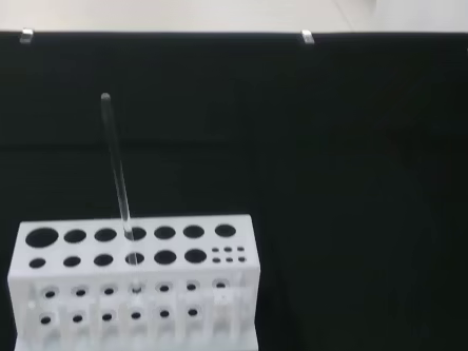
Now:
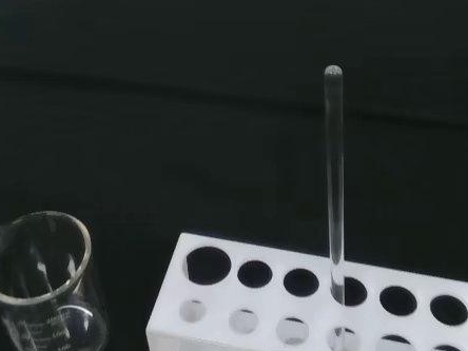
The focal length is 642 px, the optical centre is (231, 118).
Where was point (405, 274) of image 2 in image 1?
[168, 218]
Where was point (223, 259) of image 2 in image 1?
[53, 233]
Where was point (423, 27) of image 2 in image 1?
[172, 82]
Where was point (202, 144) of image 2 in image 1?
[20, 180]
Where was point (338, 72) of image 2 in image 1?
[108, 97]
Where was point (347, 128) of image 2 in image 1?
[127, 153]
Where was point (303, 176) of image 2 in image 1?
[99, 189]
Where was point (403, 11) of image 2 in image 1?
[157, 72]
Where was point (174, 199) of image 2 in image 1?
[4, 219]
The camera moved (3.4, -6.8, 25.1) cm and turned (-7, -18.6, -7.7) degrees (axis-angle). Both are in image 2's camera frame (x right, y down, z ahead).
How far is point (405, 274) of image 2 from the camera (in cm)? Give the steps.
In image 1: (168, 218)
Lens distortion: small
Without the rotation = (168, 218) rotated by (7, 18.6, 7.7) degrees = (371, 144)
Shift in y = 144 - 274 = -130 px
Pixels from centre = 144 - 118 = 26 px
Depth = (focal length * move down - pixels from centre * move ahead) / shift = (642 * (-6.8) - 26 * 25.1) / (-130) = (-4365.6 - 652.6) / (-130) = -5018.2 / (-130) = 38.6 cm
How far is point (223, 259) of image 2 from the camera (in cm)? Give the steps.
In image 1: (53, 233)
Lens distortion: small
Without the rotation = (53, 233) rotated by (7, 18.6, 7.7) degrees = (258, 140)
Shift in y = 140 - 259 = -119 px
Pixels from centre = 140 - 118 = 22 px
Depth = (focal length * move down - pixels from centre * move ahead) / shift = (642 * (-6.8) - 22 * 25.1) / (-119) = (-4365.6 - 552.2) / (-119) = -4917.8 / (-119) = 41.3 cm
